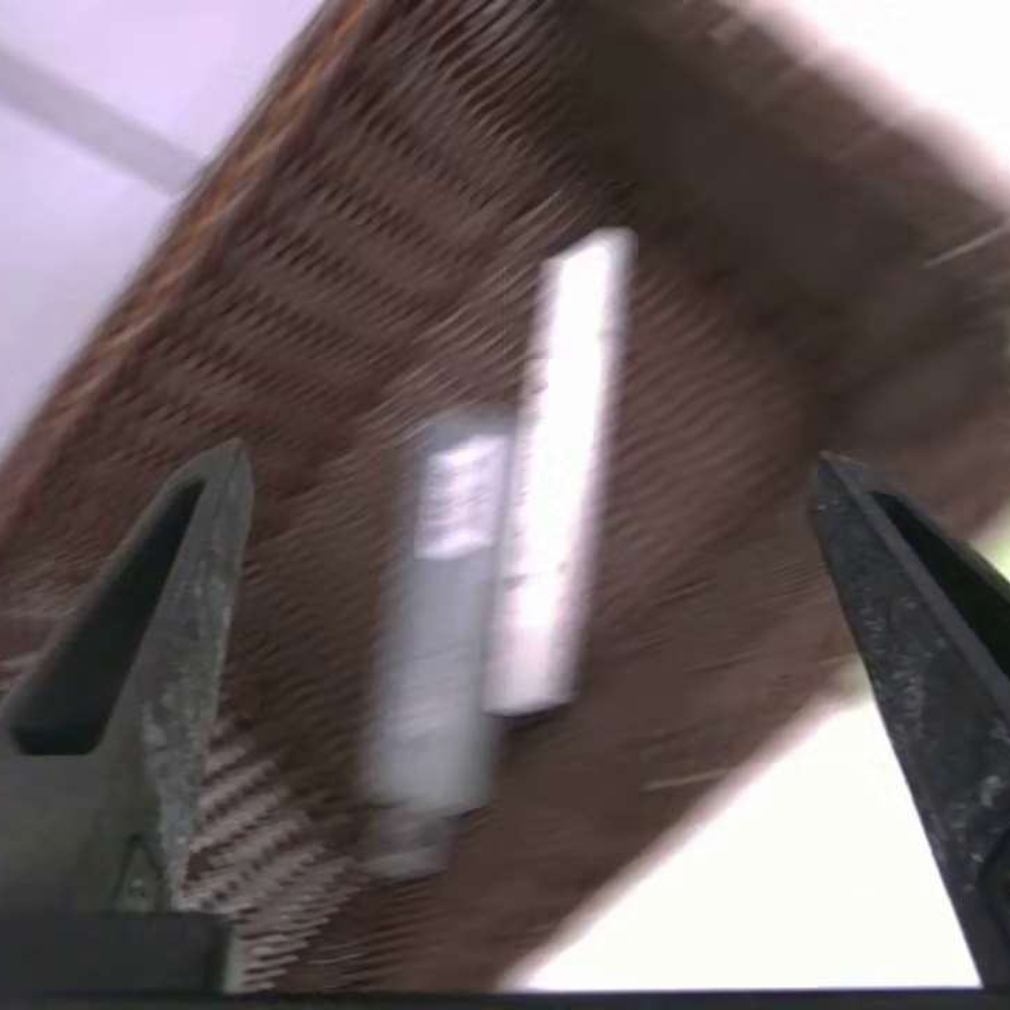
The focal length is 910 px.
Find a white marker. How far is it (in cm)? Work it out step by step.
Location: (561, 463)
Edge pixels: (526, 712), (591, 236)
Span in pixels = sqrt((591 - 526)^2 + (712 - 236)^2) = 480 px
Actual span ≈ 15.5 cm
Depth = focal length * actual span / span in pixels = 910 * 15.5 / 480 = 29.4 cm
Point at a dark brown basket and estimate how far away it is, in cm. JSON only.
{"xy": [683, 309], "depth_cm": 28.2}
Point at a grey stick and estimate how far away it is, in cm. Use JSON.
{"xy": [438, 633], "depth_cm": 29.2}
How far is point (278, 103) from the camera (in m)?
0.23
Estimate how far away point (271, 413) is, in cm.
30.4
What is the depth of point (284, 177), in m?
0.24
